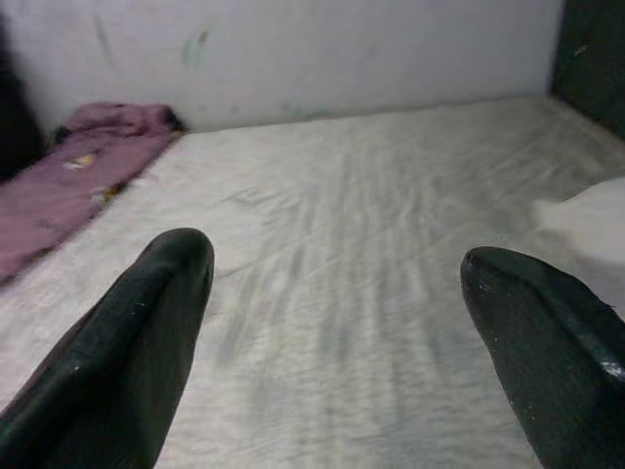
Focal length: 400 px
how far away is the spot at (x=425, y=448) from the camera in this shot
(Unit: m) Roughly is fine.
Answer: ~0.42 meters
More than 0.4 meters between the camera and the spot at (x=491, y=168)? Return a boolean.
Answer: true
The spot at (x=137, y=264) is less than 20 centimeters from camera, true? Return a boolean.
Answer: true
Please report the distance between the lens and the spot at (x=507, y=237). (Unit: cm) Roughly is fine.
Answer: ~70 centimeters
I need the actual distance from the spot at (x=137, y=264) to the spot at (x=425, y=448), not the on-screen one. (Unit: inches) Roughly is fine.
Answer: ~17 inches
